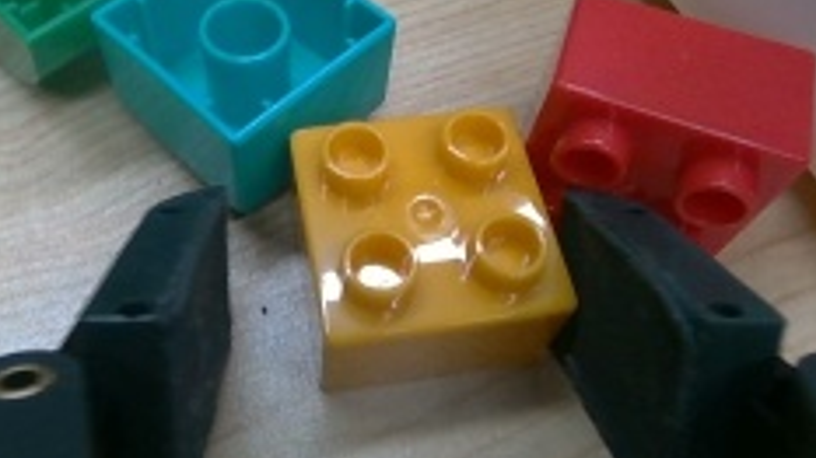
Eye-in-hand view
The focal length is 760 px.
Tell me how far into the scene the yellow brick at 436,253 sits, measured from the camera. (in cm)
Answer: Roughly 9.4 centimetres.
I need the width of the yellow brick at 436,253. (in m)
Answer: It measures about 0.029 metres.
